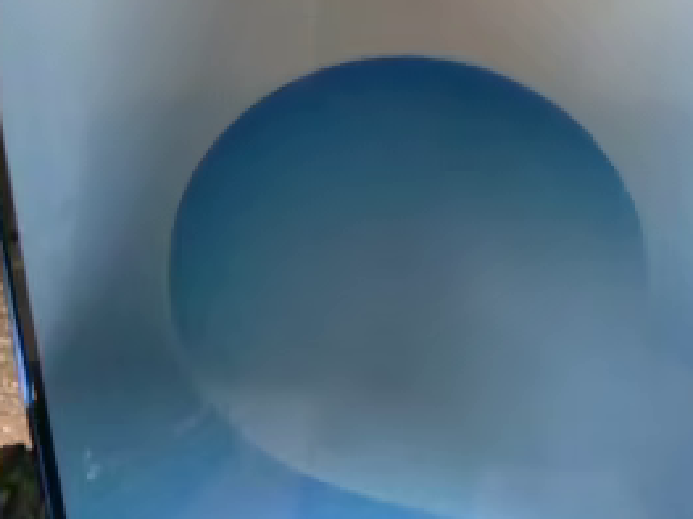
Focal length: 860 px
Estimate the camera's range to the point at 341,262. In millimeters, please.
76 millimeters
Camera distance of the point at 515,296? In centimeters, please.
7.6 centimeters
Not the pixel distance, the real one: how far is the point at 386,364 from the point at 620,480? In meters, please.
0.026 meters
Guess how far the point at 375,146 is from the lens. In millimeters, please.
71 millimeters
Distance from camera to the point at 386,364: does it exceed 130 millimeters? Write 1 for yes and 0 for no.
0
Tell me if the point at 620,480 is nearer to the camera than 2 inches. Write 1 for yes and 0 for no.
0
